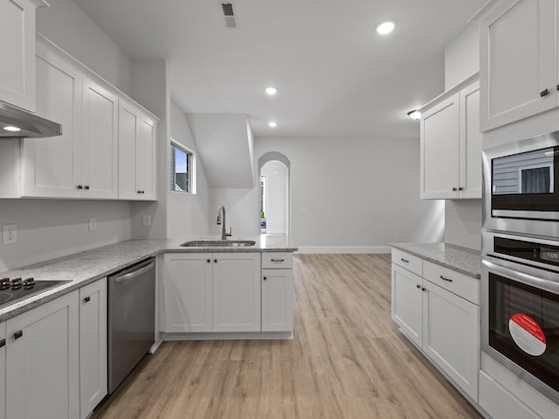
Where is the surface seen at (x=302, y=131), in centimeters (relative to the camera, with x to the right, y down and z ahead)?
(53, -180, 672)

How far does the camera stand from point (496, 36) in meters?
1.61

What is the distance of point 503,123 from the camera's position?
1556mm

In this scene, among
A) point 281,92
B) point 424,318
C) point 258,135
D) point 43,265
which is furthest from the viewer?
point 258,135

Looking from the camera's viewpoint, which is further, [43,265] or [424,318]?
[424,318]

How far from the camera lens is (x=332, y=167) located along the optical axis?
739 centimetres

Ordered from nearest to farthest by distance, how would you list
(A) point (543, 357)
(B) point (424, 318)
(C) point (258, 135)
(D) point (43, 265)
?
1. (A) point (543, 357)
2. (D) point (43, 265)
3. (B) point (424, 318)
4. (C) point (258, 135)

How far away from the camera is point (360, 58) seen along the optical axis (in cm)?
328

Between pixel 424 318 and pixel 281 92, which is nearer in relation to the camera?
pixel 424 318

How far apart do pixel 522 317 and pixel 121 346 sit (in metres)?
2.37

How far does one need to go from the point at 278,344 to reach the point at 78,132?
2.37 m

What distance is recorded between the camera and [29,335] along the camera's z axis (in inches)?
49.7

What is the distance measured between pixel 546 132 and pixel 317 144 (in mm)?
6185

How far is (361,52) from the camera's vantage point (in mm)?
3146

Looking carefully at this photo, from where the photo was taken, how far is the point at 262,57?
10.7 ft

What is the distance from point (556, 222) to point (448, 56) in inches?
95.0

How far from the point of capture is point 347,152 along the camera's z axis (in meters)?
7.41

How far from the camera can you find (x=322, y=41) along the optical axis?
2.93 metres

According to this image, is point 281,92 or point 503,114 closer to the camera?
point 503,114

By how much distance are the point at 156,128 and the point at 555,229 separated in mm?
3445

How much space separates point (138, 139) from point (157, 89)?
81 centimetres

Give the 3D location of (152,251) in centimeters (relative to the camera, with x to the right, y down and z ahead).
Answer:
(-111, 36, 255)

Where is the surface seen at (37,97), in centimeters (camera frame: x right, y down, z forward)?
(-136, -63, 165)
